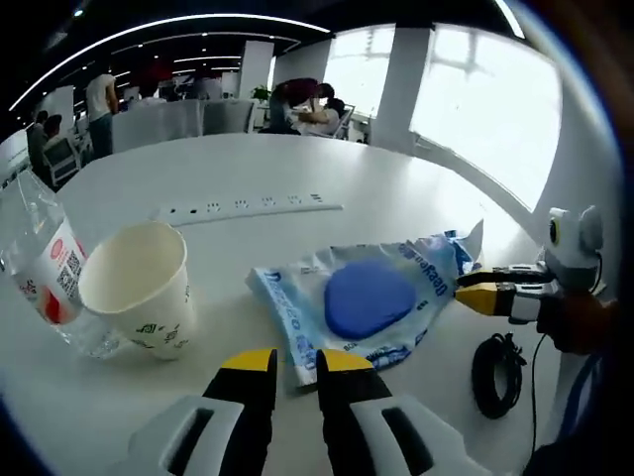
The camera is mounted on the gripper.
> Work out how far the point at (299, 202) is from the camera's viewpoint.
30.9 cm.
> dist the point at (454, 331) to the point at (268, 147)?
56.8 cm.
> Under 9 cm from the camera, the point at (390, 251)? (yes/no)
No.
